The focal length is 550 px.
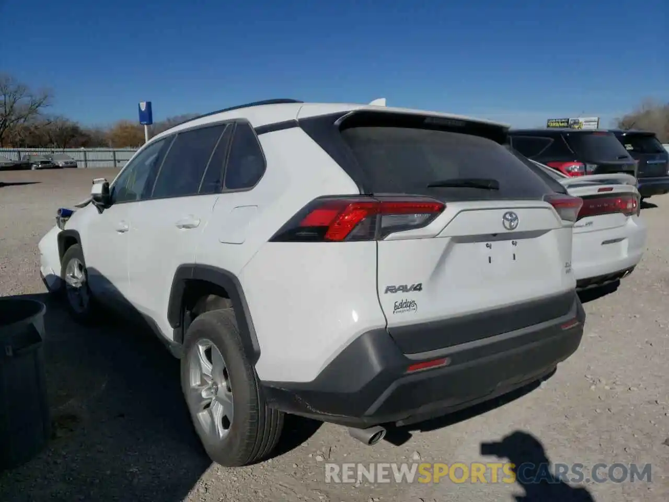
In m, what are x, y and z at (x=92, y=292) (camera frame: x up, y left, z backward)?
(-0.36, 2.09, -4.73)

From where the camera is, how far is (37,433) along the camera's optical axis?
2.95 meters

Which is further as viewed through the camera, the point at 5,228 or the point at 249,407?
the point at 5,228

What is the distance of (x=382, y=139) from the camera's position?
2590 millimetres

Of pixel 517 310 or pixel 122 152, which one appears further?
pixel 122 152

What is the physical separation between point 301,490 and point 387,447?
0.60 meters

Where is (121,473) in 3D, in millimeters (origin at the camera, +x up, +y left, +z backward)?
(-1150, 1101, -2840)

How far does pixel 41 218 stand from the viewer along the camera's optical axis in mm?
13156

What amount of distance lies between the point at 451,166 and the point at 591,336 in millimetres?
2881

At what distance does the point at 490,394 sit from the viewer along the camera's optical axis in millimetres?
2562

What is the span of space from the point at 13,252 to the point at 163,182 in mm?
6302

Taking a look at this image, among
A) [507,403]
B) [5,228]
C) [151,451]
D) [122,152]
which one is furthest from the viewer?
[122,152]

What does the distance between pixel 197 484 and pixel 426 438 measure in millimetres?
1298

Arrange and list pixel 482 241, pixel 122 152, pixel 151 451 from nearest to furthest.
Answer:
pixel 482 241 < pixel 151 451 < pixel 122 152

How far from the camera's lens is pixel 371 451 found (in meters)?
3.07

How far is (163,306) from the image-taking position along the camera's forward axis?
339 cm

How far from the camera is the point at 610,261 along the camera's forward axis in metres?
4.92

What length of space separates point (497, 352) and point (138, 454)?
2.00 meters

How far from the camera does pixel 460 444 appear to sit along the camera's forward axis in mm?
3133

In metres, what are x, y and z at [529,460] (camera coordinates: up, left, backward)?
(-1.14, -1.06, -2.98)

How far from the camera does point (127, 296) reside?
3971 millimetres

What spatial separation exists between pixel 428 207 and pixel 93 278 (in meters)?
3.34
